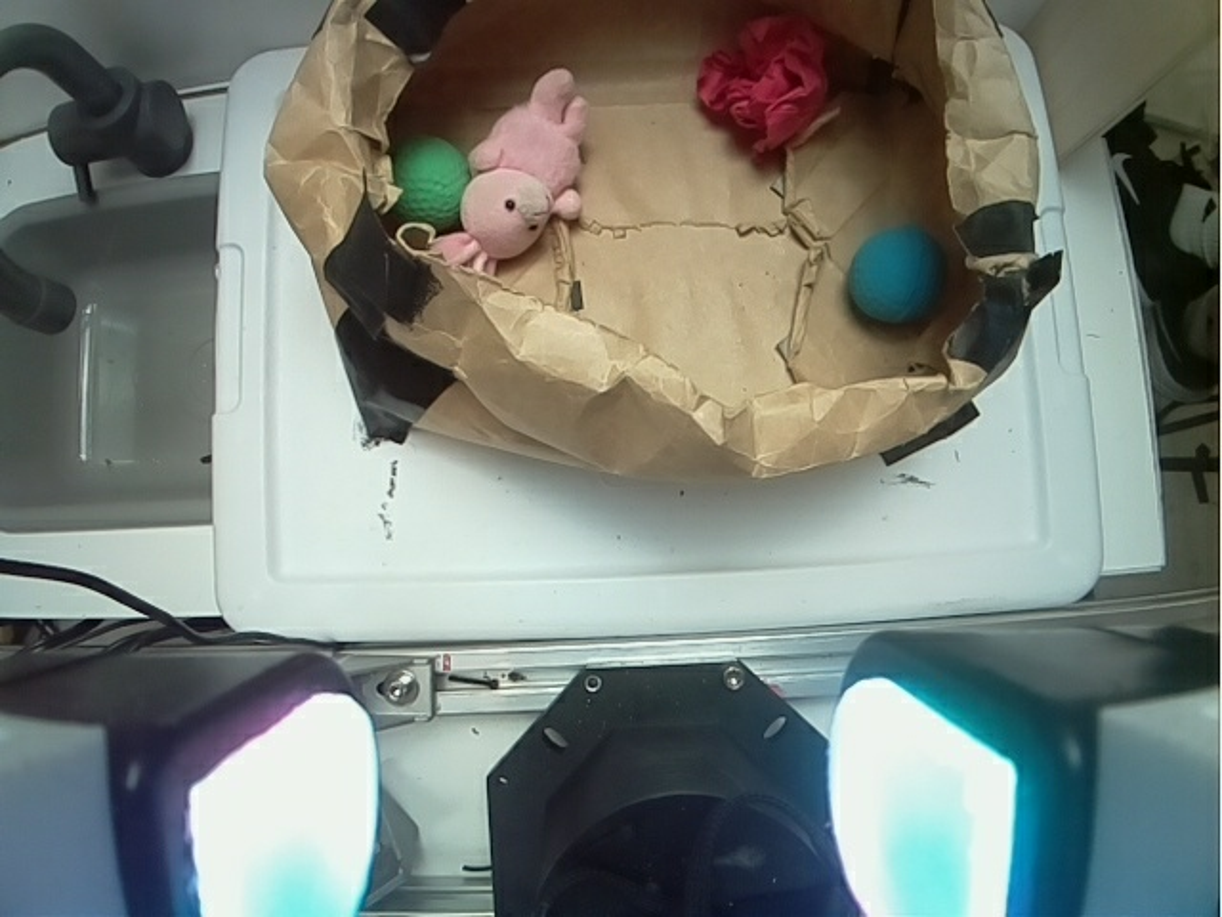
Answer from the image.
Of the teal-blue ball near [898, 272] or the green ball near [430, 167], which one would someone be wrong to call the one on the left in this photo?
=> the teal-blue ball
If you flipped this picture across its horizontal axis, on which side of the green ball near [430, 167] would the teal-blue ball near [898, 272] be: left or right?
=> right
